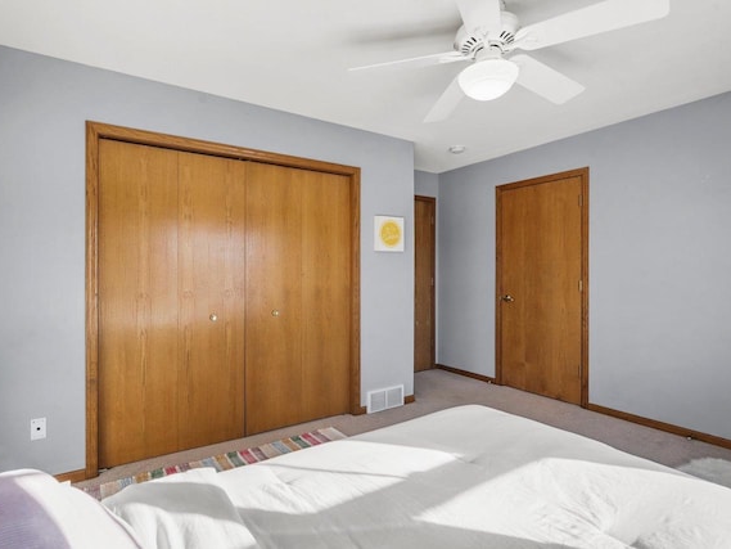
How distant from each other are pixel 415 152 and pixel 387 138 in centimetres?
64

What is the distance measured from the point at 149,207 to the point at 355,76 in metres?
1.61

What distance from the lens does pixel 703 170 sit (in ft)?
9.89

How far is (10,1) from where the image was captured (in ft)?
5.91

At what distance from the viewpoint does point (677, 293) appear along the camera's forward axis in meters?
3.14

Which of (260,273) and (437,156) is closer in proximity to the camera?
(260,273)

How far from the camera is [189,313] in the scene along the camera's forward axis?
2766 millimetres

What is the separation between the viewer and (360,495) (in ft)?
3.92

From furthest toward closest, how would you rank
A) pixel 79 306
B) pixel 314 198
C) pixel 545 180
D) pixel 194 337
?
pixel 545 180 → pixel 314 198 → pixel 194 337 → pixel 79 306

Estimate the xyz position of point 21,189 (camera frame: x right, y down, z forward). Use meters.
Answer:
(-1.94, -0.48, 2.18)

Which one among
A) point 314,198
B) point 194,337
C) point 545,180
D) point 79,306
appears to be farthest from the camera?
point 545,180

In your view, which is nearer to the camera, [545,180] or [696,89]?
[696,89]

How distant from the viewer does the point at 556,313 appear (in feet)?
13.0

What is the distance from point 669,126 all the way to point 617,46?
1.31 meters

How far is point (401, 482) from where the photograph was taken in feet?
4.18

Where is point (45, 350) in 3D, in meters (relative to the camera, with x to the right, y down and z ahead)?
(-1.85, 0.44, 2.24)

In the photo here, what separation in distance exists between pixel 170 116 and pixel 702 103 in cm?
380

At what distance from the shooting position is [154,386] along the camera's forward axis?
8.67ft

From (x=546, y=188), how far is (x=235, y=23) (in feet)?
10.5

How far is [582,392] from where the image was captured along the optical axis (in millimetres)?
3723

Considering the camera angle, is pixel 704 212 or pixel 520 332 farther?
pixel 520 332

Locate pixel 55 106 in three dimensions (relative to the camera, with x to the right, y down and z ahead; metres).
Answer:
(-1.82, -0.99, 2.28)

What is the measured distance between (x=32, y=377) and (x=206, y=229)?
1.33m
